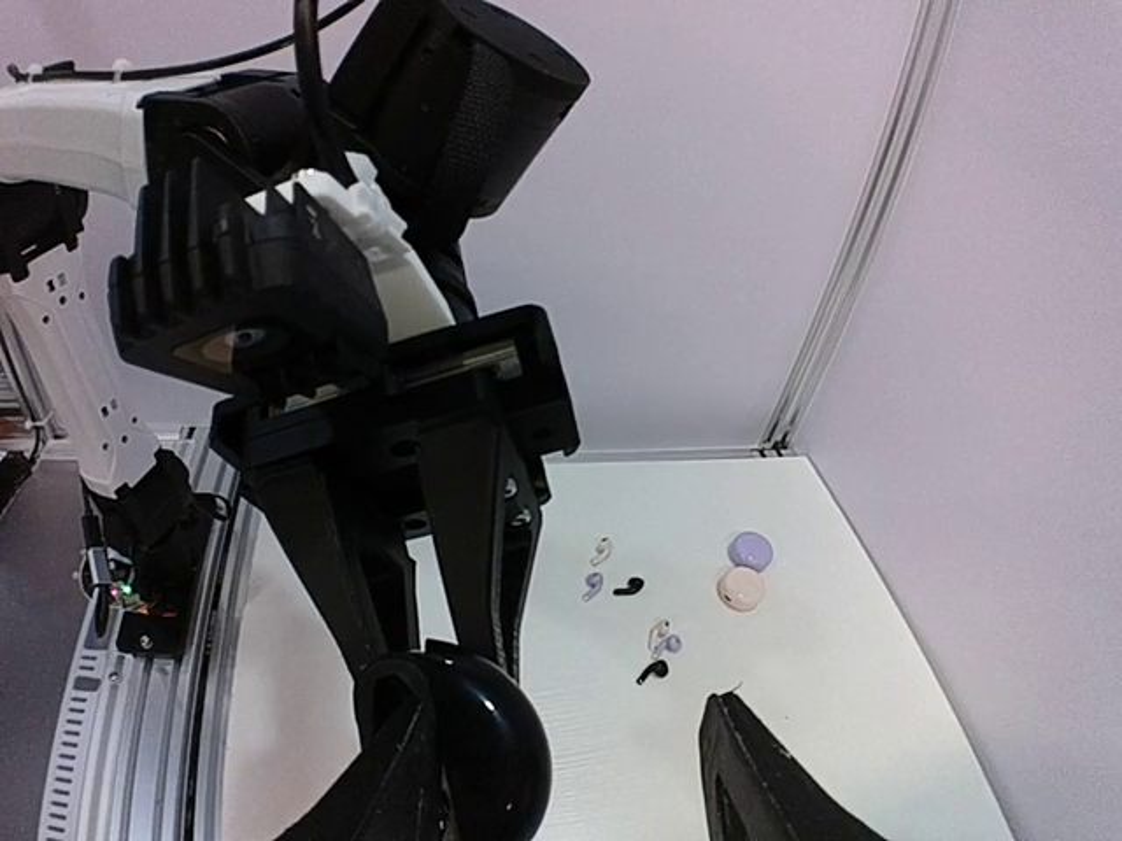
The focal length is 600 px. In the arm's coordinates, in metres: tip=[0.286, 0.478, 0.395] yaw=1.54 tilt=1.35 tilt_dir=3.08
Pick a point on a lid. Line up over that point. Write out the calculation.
Lid: pixel (488, 743)
Where the gripper would land: below the image
Offset right in the image ≈ -0.014 m
Offset up in the image ≈ -0.003 m
Image right, in the arm's axes = (cos(yaw), sin(yaw)) = (cos(1.54), sin(1.54)) = (0.031, 1.000)
Image up, in the arm's axes = (-sin(yaw), cos(yaw)) = (-1.000, 0.031)
Move = offset right × image right + offset up × image up = -0.014 × (0.031, 1.000) + (-0.003) × (-1.000, 0.031) = (0.003, -0.014) m
New position = tip + move = (0.286, 0.478) + (0.003, -0.014) = (0.289, 0.464) m
Distance to move = √(0.003² + (-0.014)²) = 0.014 m
Lined up to begin with (within 0.02 m)? 0.014 < 0.02, so yes
